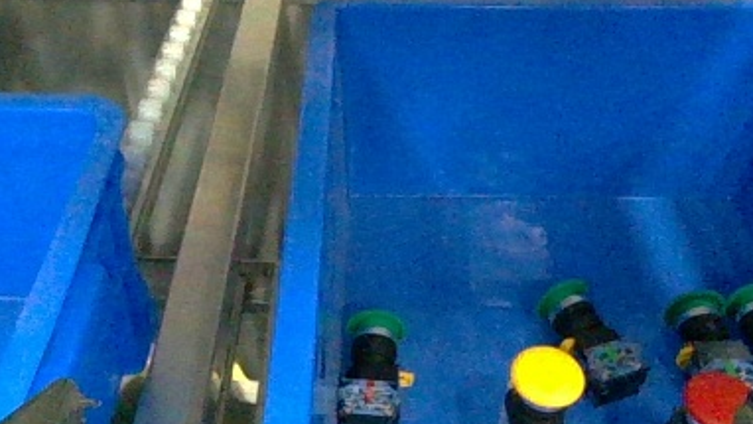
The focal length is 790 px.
my fingertips and the red button at pixel (716, 405): how far apart?
[1] 36 centimeters
[2] 74 centimeters
Answer: 1
how far till the fingertips are even with the yellow button at pixel (545, 379)
[1] 24 centimeters
[2] 39 centimeters
[3] 61 centimeters
[4] 97 centimeters
Answer: 1
Determine the left-right offset of the yellow button at pixel (545, 379) from the fingertips.
[1] 11 centimeters left
[2] 11 centimeters right
Answer: 2
